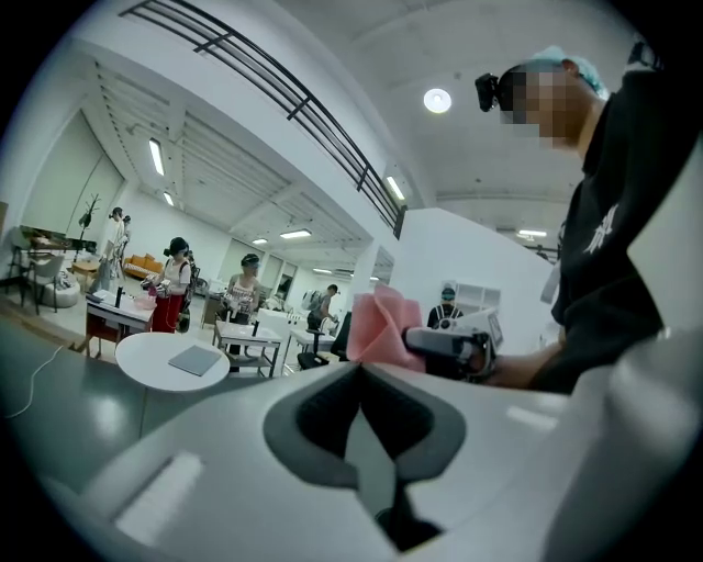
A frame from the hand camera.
Q1. Please report the distance between the lens and the surface at x=271, y=211.
A1. 3.61 meters

Q2. How far back from the lens is the surface at x=320, y=232?
A2. 4.27 meters

Q3. From the camera, how far is the surface at x=359, y=137?
A3. 2.90 meters

Q4. Range to the surface at x=246, y=206?
A4. 3.65 meters

Q5. Which one's nearer, the surface at x=290, y=235 or the surface at x=467, y=356?
A5. The surface at x=467, y=356

Q6. Give me the depth of the surface at x=339, y=161.
A6. 2.43 meters

